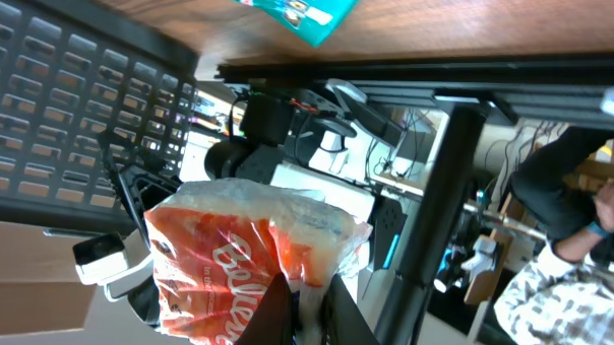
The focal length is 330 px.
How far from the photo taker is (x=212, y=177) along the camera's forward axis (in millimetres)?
393

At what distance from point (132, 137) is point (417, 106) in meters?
0.360

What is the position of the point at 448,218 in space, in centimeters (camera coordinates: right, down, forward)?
(10.0, 3.3, 23.1)

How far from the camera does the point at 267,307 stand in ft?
0.233

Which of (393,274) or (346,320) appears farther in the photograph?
(393,274)

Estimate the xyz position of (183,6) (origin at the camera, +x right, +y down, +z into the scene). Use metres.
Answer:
(-0.115, -0.155, 0.305)

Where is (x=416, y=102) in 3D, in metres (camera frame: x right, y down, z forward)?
(0.094, -0.060, 0.280)

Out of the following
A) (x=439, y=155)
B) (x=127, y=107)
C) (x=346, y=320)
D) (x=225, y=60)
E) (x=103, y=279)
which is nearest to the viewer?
(x=346, y=320)

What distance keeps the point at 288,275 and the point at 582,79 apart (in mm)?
181

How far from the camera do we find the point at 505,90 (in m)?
0.200

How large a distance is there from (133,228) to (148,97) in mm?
179

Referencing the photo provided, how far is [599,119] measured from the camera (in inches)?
7.24

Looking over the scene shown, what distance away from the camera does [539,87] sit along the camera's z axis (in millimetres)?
181

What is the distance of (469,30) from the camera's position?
0.597 ft

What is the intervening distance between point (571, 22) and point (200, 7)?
10.71 inches

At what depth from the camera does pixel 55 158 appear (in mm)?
388

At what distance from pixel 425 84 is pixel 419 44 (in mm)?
32

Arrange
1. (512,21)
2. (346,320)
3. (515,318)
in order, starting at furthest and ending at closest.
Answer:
(515,318)
(512,21)
(346,320)

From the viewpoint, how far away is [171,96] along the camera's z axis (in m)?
0.459

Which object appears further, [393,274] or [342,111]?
[342,111]

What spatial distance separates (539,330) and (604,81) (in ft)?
3.602

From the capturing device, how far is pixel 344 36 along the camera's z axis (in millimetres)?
249
